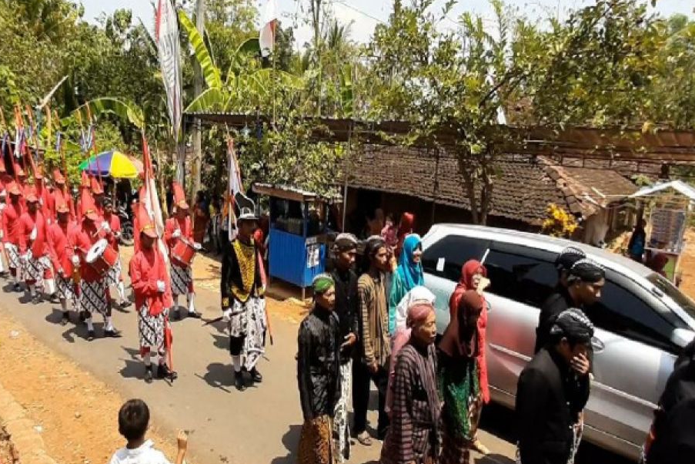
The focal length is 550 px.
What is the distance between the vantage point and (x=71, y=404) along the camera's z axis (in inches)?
219

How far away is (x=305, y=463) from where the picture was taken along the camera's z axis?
421 centimetres

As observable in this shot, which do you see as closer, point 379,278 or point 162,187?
point 379,278

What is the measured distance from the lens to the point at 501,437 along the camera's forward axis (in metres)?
5.56

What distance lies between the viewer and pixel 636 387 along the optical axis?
15.2ft

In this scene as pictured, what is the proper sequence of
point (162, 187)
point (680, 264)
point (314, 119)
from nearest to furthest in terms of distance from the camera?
1. point (162, 187)
2. point (314, 119)
3. point (680, 264)

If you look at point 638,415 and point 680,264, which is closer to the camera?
point 638,415

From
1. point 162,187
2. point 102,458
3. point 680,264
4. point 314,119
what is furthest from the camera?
point 680,264

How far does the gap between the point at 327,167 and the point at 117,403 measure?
7412mm

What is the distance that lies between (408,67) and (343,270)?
15.6ft

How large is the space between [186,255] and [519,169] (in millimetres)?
8428

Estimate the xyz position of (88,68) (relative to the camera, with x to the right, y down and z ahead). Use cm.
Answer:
(-889, -560, 1819)

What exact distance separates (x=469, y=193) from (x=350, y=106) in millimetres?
6600

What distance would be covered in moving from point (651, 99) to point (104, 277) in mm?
7708

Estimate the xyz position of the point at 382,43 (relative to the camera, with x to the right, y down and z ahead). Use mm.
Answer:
(526, -2934, 8636)

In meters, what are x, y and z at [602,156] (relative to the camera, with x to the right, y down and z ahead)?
(3.85, -1.15, 8.68)

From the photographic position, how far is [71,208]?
8.08 metres

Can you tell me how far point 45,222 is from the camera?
819 cm

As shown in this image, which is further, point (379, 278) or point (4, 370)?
point (4, 370)

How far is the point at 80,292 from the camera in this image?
291 inches

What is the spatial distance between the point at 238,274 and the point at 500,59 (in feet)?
16.2

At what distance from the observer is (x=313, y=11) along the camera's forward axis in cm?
1741

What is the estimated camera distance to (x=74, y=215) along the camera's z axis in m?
7.78
